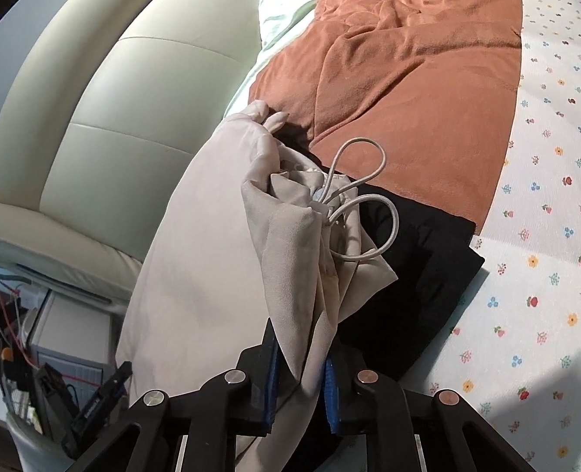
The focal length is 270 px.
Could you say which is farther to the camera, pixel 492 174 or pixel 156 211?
pixel 156 211

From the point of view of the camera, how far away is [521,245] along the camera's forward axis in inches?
5.20

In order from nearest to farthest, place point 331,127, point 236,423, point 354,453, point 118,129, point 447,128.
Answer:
1. point 236,423
2. point 354,453
3. point 447,128
4. point 331,127
5. point 118,129

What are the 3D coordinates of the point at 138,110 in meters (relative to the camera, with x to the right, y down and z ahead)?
(-0.308, -0.261, 0.442)

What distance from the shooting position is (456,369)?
5.10 inches

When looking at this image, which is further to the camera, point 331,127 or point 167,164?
point 167,164

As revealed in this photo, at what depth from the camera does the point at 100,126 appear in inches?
17.04

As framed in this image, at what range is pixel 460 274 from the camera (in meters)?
0.15

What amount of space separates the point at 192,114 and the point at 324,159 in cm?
32.1

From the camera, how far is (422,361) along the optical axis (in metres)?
0.15

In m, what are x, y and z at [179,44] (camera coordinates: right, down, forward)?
(-0.243, -0.424, 0.438)

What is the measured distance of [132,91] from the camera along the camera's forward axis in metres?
0.43

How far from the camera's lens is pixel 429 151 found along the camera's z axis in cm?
21.4

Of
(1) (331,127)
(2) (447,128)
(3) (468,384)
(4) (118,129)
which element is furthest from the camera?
(4) (118,129)

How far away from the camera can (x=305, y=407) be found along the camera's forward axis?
0.08m

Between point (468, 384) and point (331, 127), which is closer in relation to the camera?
point (468, 384)

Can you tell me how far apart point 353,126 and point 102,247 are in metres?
0.53

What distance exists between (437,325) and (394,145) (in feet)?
0.57

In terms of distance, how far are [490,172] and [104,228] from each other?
62.0cm

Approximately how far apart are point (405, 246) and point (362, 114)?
0.19 m

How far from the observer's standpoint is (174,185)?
18.80 inches

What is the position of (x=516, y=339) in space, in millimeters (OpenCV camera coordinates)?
(134, 58, 107)

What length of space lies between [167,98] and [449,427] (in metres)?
0.59
